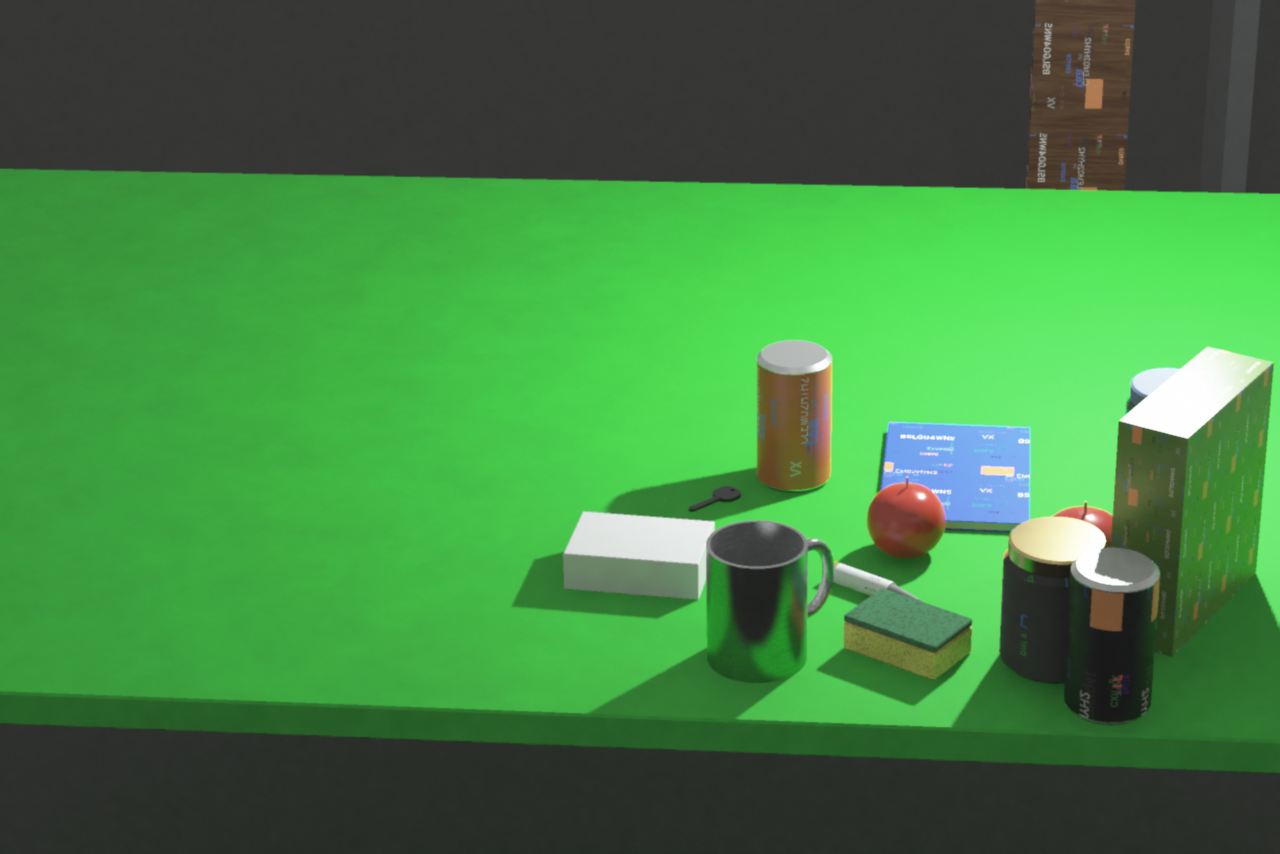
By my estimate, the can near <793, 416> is 2.49 m from the camera.
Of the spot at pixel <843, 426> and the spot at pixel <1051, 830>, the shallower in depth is the spot at pixel <843, 426>.
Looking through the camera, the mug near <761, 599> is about 2.21 m away.
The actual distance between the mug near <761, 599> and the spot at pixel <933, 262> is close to 0.87 m.
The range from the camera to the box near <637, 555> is 2.36 m.
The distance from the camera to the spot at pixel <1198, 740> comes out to 2.16 m.
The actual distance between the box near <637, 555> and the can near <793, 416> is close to 0.22 m.
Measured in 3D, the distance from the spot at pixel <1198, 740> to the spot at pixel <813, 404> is 0.50 m.
